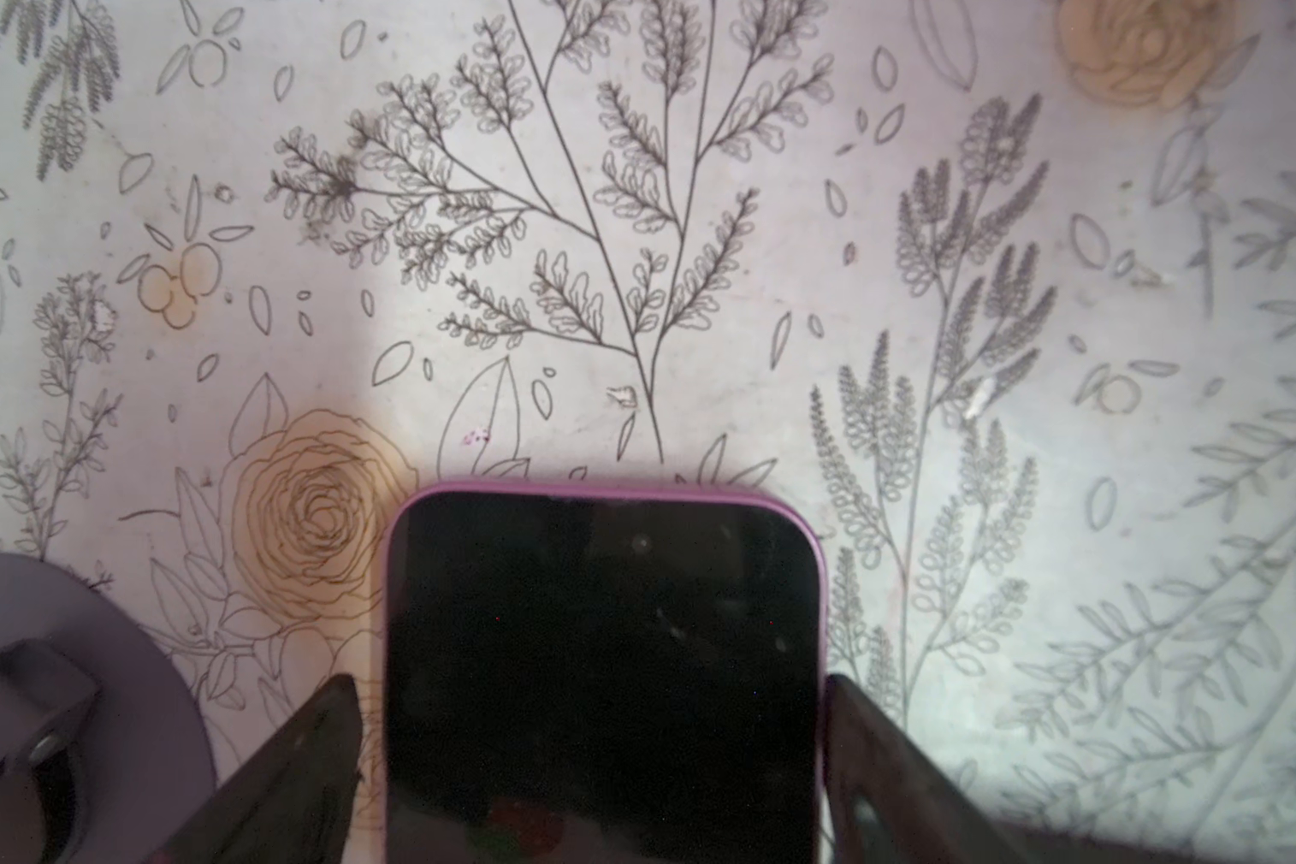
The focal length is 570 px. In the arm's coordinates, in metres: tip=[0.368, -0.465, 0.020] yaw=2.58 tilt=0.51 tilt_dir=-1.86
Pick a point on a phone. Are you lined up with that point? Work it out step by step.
Phone: at (601, 698)
Spot straight below the gripper: (590, 698)
Offset right in the image: about 0.002 m
Offset up in the image: about 0.000 m
Image right, in the arm's axes = (cos(yaw), sin(yaw)) = (cos(2.58), sin(2.58)) = (-0.846, 0.533)
Image up, in the arm's axes = (-sin(yaw), cos(yaw)) = (-0.533, -0.846)
Move = offset right * image right + offset up * image up = 0.002 * (-0.846, 0.533) + 0.000 * (-0.533, -0.846) = (-0.002, 0.001) m
Goal = tip + move = (0.368, -0.465) + (-0.002, 0.001) = (0.366, -0.464) m
Length of the move = sqrt((-0.002)^2 + 0.001^2) = 0.002 m
Lined up (within 0.02 m)? 0.002 < 0.02, so yes
